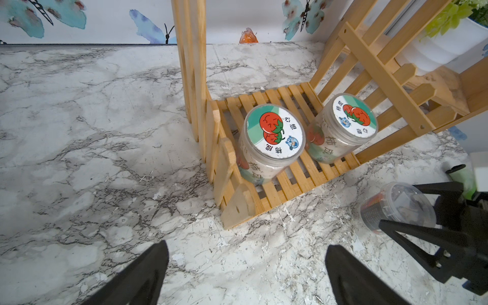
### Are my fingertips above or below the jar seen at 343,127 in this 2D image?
below

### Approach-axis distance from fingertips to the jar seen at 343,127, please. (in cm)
17.3

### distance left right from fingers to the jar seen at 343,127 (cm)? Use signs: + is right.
13.9

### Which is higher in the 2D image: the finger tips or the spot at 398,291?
the finger tips

